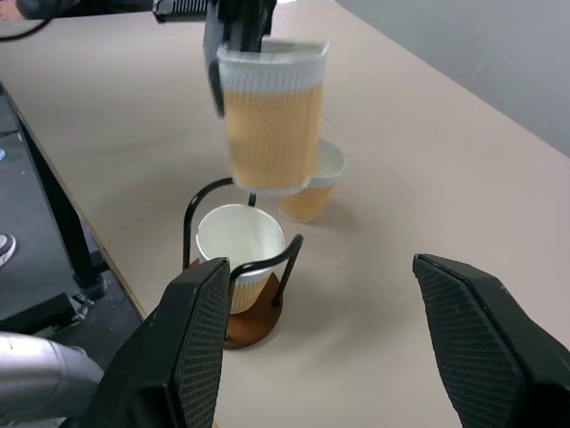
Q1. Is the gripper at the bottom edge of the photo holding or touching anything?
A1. No, the gripper at the bottom edge is open and isn't holding anything.

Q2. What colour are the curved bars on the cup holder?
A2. The curved bars are black.

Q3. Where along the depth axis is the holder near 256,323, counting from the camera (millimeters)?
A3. approximately 345 mm

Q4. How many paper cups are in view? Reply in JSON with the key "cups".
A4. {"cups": 3}

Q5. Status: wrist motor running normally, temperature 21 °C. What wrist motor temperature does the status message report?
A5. The status message reports a wrist motor temperature of 21 °C.

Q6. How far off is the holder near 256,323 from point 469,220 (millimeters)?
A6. approximately 358 mm

